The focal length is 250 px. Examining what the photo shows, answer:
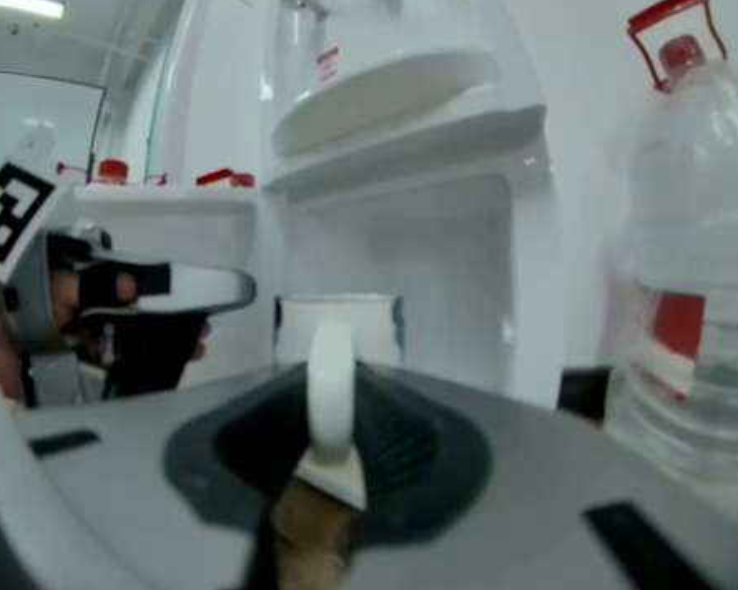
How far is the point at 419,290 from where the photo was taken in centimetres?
39.9

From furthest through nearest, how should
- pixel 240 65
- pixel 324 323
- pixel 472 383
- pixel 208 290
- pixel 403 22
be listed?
pixel 240 65 → pixel 472 383 → pixel 403 22 → pixel 208 290 → pixel 324 323

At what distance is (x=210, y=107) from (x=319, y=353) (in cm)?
82.3

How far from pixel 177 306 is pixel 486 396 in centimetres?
15.2

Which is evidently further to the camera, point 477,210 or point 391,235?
point 391,235

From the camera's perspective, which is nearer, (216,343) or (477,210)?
(216,343)

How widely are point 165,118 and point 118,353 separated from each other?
696 millimetres

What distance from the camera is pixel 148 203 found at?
20.0 cm

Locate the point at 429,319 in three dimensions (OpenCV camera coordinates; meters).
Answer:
(0.095, 0.040, 0.398)

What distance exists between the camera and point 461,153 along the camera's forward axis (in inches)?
7.38

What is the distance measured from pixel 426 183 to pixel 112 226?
35.5 centimetres

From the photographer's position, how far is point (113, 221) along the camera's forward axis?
0.633ft

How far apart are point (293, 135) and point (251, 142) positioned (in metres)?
0.601

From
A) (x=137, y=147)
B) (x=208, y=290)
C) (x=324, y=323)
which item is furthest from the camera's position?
(x=137, y=147)

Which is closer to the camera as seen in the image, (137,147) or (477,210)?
(477,210)

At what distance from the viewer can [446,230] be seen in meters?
0.362

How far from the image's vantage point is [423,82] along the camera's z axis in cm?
13.9

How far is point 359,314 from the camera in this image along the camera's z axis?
0.375ft

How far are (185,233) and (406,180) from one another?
267 millimetres

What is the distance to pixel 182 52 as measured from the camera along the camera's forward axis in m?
0.386

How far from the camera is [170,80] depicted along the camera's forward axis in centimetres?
39.3

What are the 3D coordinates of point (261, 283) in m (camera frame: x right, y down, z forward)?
(-0.128, -0.011, 0.283)

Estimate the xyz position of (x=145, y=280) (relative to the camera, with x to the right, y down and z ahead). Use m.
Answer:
(-0.120, -0.002, 0.104)
